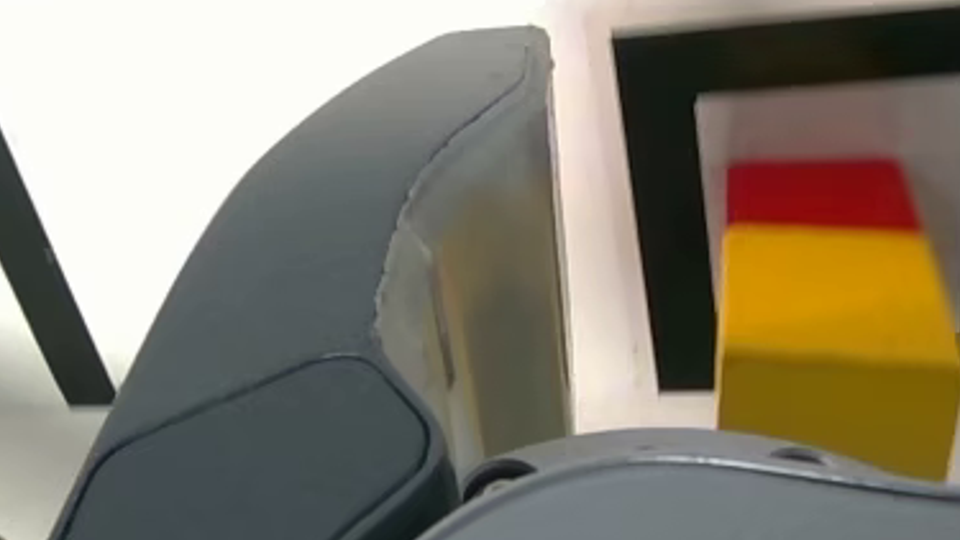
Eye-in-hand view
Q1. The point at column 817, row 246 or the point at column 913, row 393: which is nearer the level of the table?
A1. The point at column 817, row 246 is lower.

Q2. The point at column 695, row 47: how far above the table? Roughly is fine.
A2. Its height is 0 mm.

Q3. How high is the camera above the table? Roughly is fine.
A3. It's 219 mm up.

